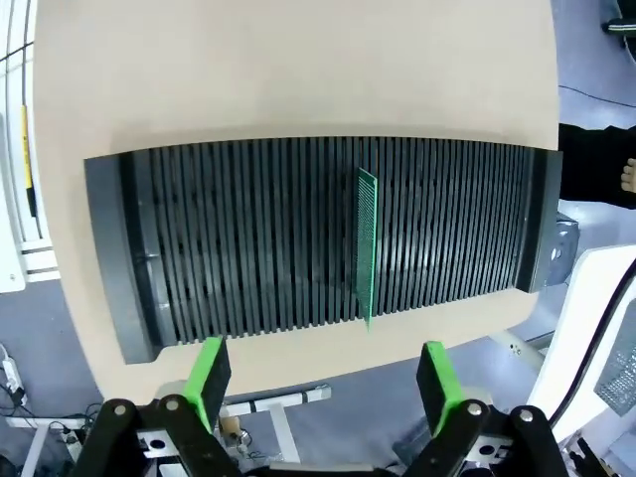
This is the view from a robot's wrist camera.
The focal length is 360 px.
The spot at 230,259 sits 301 millimeters from the camera.
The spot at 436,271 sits 367 millimeters from the camera.
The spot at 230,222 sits 289 millimeters from the camera.
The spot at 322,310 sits 342 millimeters from the camera.
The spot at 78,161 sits 253 millimeters from the camera.
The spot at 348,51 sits 291 millimeters from the camera.
